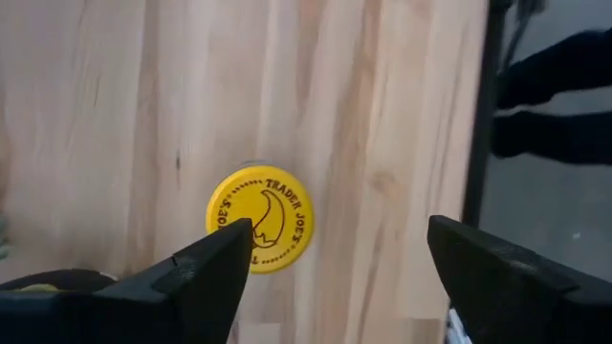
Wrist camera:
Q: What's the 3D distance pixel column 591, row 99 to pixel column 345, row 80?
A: 0.253 m
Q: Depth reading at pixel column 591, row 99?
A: 0.302 m
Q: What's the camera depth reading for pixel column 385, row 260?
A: 0.276 m
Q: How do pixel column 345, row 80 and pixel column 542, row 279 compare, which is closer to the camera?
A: Pixel column 542, row 279
